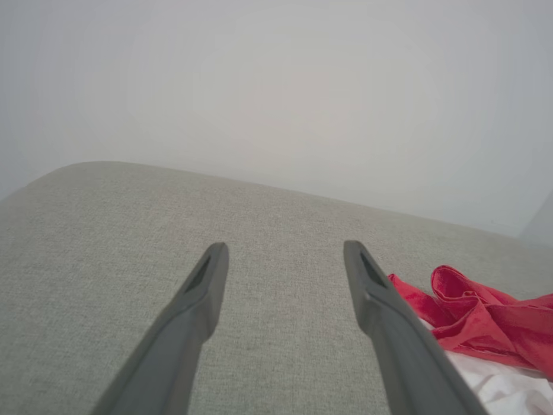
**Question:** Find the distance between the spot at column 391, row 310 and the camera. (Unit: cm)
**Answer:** Approximately 8 cm.

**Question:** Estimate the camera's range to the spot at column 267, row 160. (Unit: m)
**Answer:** Approximately 0.65 m.

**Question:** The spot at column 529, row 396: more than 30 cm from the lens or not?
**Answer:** No.

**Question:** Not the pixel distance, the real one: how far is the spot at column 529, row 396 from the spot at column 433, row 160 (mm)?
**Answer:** Approximately 541 mm.

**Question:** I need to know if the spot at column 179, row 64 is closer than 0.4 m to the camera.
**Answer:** No.

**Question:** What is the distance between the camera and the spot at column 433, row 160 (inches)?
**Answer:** Approximately 25 in.

